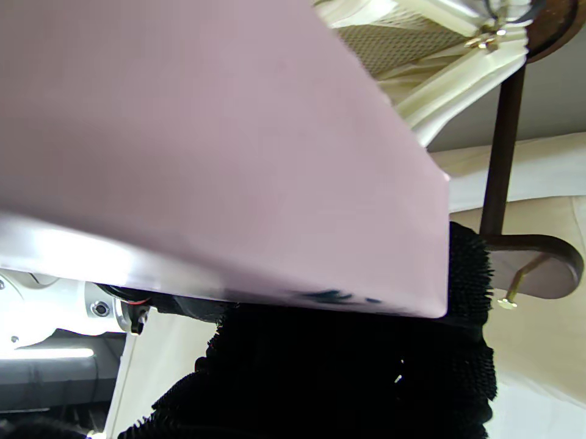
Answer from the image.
**Question:** For the point at x=520, y=160 and the point at x=566, y=413, whose distance to the camera is larger?
A: the point at x=520, y=160
B: the point at x=566, y=413
**Answer:** A

**Question:** Measure how far the point at x=540, y=139 and the pink box at x=184, y=146 are from each other.
A: 0.966 m
B: 0.525 m
**Answer:** B

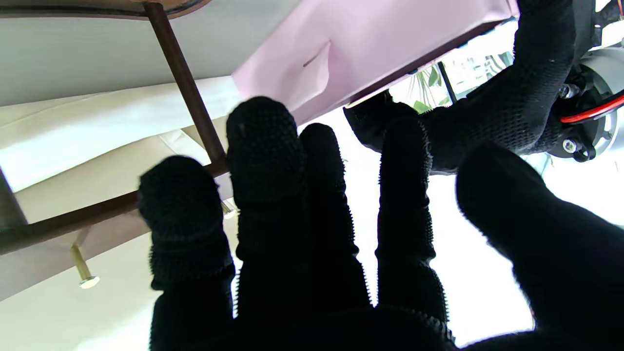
**Question:** For the point at x=493, y=213 and the point at x=29, y=103, whose distance to the camera is larger?
A: the point at x=29, y=103
B: the point at x=493, y=213
**Answer:** A

**Question:** Measure how far the point at x=493, y=213 and the point at x=29, y=103 are from each other.
A: 0.938 m
B: 0.467 m
**Answer:** B

